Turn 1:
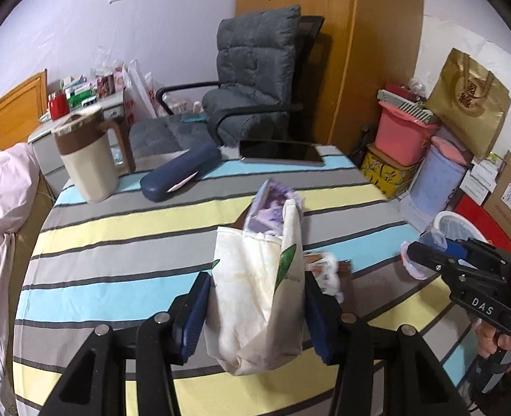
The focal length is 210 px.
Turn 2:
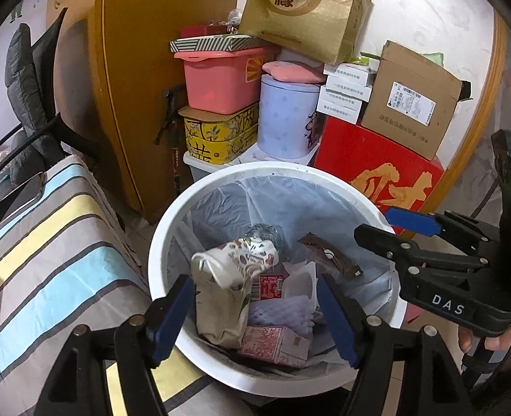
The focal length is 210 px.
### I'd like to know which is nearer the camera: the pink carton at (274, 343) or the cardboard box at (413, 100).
pink carton

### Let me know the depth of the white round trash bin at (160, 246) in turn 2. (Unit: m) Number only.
0.16

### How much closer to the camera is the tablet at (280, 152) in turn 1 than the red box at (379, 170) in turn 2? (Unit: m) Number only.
0.16

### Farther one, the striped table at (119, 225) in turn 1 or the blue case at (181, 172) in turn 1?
blue case

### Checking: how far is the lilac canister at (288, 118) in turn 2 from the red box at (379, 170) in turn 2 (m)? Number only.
0.30

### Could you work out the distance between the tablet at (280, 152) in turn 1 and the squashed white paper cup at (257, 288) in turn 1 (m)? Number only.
0.32

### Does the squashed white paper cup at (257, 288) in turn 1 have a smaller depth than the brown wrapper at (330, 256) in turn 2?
yes

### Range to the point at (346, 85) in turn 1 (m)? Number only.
0.53

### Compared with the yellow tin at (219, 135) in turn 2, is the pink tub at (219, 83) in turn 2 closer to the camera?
yes

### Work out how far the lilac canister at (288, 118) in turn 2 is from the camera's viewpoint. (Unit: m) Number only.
0.56

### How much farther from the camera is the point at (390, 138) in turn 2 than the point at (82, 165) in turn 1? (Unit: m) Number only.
0.26

